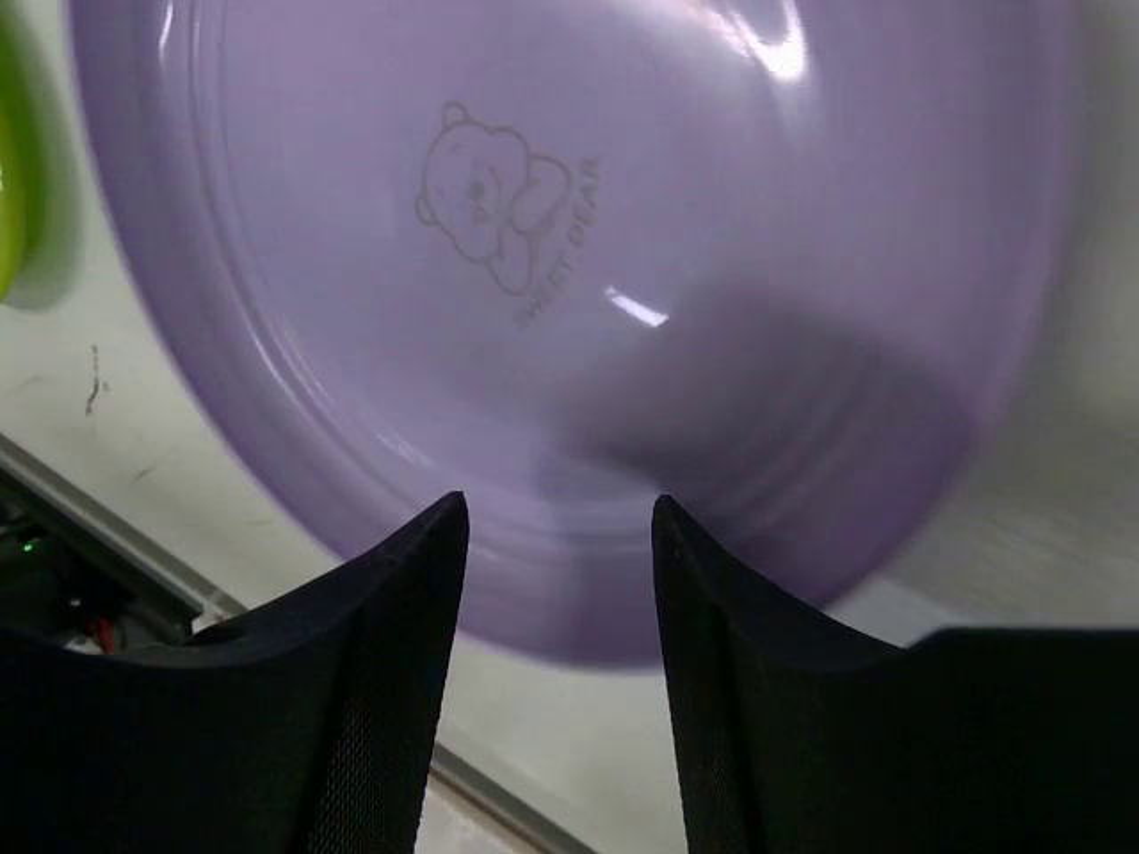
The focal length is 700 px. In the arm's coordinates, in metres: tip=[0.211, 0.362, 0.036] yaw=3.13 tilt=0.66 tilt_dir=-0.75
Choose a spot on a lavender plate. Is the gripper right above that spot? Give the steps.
Lavender plate: pixel (572, 258)
Where the gripper would land: (586, 486)
Offset right in the image ≈ -0.004 m
Offset up in the image ≈ 0.050 m
Image right, in the arm's axes = (cos(yaw), sin(yaw)) = (cos(3.13), sin(3.13)) = (-1.000, 0.012)
Image up, in the arm's axes = (-sin(yaw), cos(yaw)) = (-0.012, -1.000)
Move = offset right * image right + offset up * image up = -0.004 * (-1.000, 0.012) + 0.050 * (-0.012, -1.000) = (0.003, -0.050) m
Goal = tip + move = (0.211, 0.362) + (0.003, -0.050) = (0.214, 0.312) m
Distance to move = sqrt(0.003^2 + (-0.050)^2) = 0.050 m
Lined up (within 0.02 m)? 0.050 >= 0.02, so no
